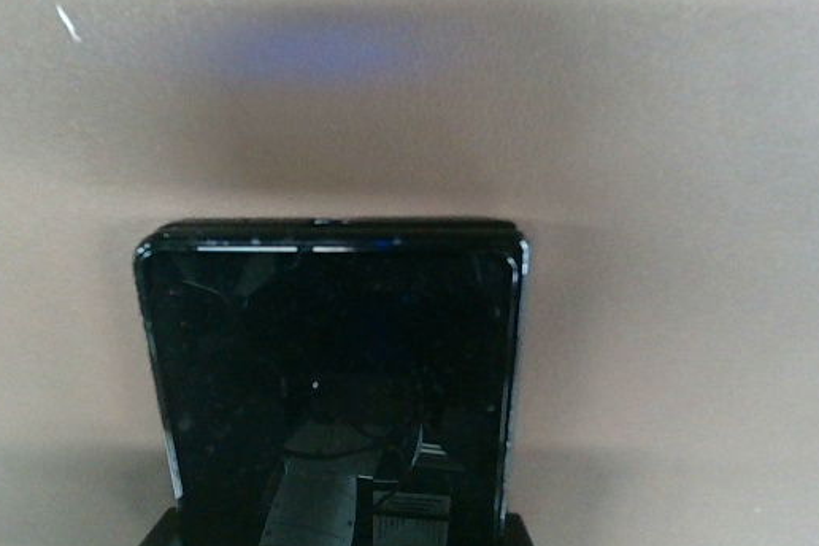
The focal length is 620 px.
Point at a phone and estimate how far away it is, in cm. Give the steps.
Location: (334, 356)
Opposite edges: (169, 453), (508, 453)
Size in the image = 508 - 169 = 339 px
Physical size ≈ 7.1 cm
Distance from the camera = focal length · physical size / size in the image = 620 · 7.1 / 339 = 13.0 cm
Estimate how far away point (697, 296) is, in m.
0.124
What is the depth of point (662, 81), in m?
0.106
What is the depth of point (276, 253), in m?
0.112
